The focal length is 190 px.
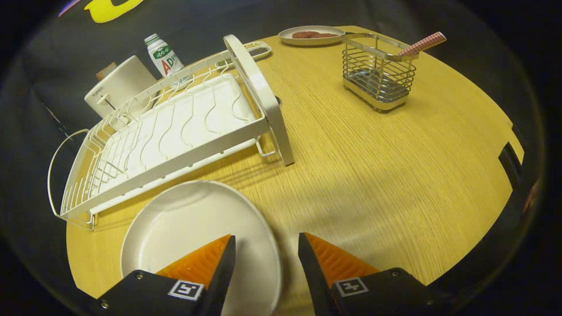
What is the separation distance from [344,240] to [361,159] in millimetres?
92

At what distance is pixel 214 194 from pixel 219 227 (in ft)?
0.126

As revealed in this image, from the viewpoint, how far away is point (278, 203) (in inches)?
6.72

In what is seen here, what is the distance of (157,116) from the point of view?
31.9cm

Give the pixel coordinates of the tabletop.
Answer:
(384, 168)

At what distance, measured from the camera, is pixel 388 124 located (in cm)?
19.8

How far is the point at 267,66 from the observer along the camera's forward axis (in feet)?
1.162

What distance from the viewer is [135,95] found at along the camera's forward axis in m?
0.297

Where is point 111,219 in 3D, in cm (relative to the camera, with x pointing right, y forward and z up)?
(-26.4, 19.1, -10.8)

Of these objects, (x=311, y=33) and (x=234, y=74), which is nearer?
(x=234, y=74)

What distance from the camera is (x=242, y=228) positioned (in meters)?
0.152

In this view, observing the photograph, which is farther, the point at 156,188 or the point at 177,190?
the point at 156,188

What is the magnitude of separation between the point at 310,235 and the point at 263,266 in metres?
0.048

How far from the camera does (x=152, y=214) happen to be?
0.172 metres

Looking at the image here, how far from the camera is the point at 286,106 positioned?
0.833 ft

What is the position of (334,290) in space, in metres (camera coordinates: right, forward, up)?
(0.025, 0.061, -0.067)

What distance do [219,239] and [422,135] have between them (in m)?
0.244

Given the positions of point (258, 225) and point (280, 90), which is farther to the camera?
point (280, 90)
